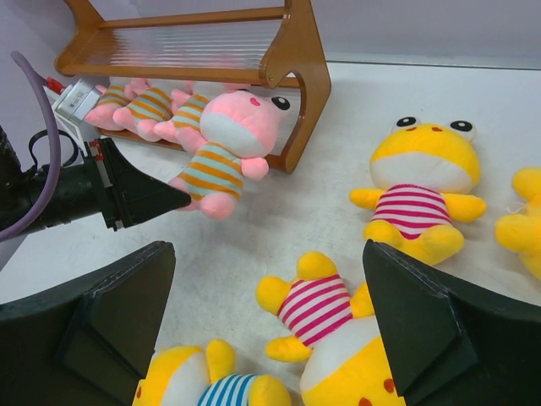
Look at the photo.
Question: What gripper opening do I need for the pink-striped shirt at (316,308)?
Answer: 7.6 centimeters, roughly.

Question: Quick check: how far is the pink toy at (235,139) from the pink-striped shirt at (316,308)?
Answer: About 21.7 centimeters apart.

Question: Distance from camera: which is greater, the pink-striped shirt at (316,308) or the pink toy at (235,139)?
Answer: The pink toy is further away.

